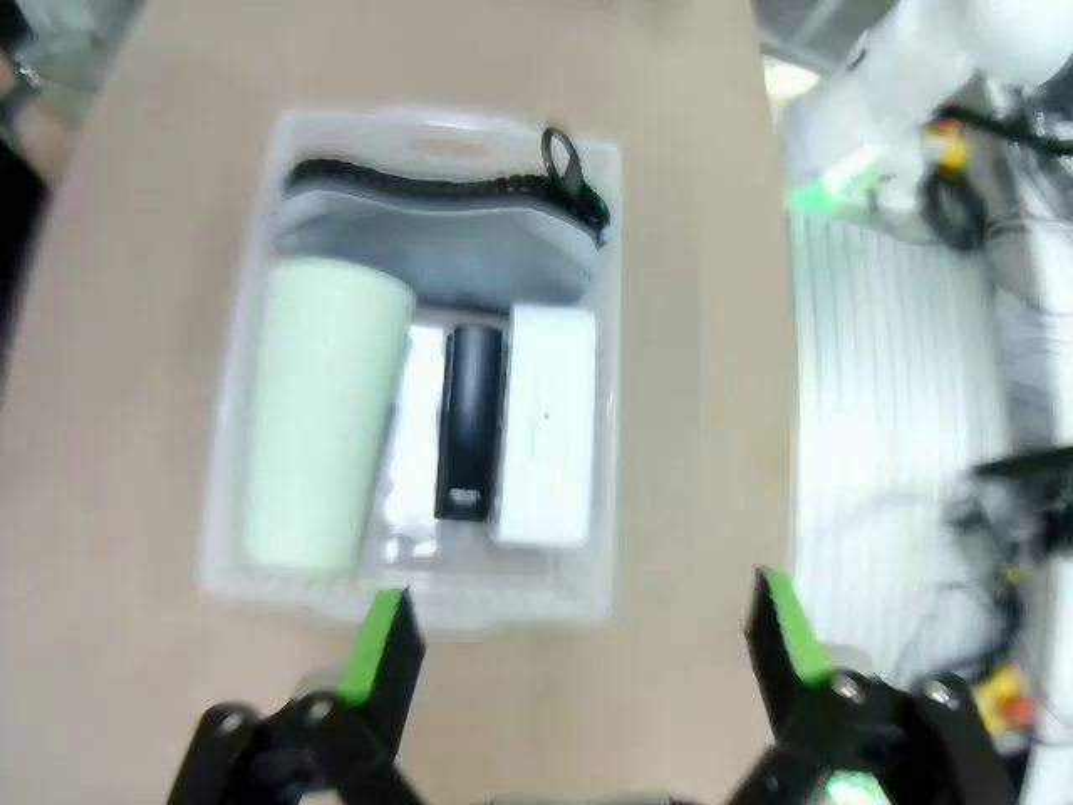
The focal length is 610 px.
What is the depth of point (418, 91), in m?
0.41
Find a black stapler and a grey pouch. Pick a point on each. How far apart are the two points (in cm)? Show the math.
Black stapler: at (471, 421), depth ≈ 34.2 cm
Grey pouch: at (445, 252), depth ≈ 33.6 cm
Offset in the image plane ≈ 9.8 cm
Depth offset = 34.2 - 33.6 = 0.6 cm
Total distance = sqrt(offset in the image plane^2 + depth offset^2) = sqrt(9.8^2 + 0.6^2) = 9.8 cm
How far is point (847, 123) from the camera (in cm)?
55.2
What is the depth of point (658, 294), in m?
0.43
